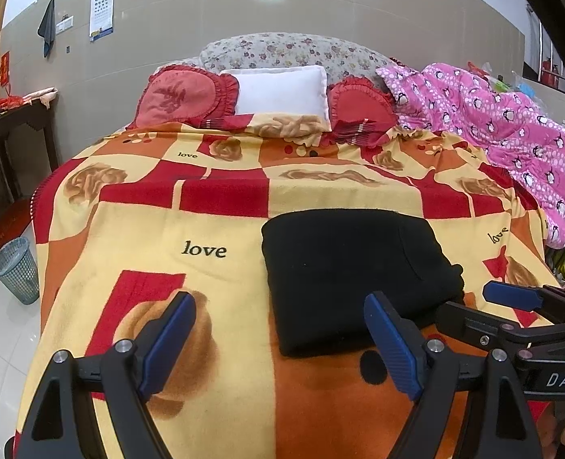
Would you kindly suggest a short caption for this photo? Folded black cloth on a colourful bed
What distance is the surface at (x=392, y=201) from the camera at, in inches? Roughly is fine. approximately 14in
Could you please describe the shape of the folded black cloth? It is roughly rectangular with rounded corners.
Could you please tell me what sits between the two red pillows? A white pillow sits between the two red pillows.
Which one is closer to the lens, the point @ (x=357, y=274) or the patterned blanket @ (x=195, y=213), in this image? the point @ (x=357, y=274)
